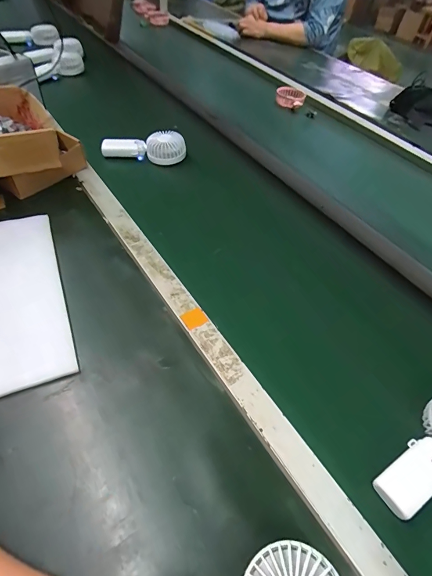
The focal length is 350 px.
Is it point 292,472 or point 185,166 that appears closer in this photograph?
point 292,472

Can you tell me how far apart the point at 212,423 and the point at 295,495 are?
11.8cm

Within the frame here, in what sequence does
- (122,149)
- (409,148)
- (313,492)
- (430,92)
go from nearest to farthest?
(313,492)
(122,149)
(409,148)
(430,92)

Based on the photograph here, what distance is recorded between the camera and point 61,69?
1.015 meters

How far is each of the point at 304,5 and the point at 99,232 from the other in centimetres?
135.3

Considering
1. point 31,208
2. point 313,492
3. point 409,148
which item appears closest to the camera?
point 313,492

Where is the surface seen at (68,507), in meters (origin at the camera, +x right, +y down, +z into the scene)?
(-0.149, 0.222, 0.352)

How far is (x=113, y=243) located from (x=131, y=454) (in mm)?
343

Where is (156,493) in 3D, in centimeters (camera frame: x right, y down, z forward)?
(-6.3, 22.0, 37.2)

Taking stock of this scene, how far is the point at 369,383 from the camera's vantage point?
73.6cm

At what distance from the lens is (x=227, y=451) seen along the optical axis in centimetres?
40.3

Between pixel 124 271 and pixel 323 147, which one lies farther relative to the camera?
pixel 323 147

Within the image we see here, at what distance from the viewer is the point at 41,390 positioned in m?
0.429

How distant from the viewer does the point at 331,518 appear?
36.7 centimetres

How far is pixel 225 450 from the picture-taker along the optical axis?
403 mm

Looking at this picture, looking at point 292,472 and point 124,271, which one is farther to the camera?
point 124,271

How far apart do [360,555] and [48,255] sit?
0.553m

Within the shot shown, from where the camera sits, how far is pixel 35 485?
0.360 m

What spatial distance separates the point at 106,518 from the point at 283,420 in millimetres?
219

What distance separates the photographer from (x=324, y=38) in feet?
4.572

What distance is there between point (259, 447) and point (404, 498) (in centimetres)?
16.0

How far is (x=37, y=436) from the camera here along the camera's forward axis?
0.393 meters

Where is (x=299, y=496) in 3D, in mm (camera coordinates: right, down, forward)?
(91, 229, 382)
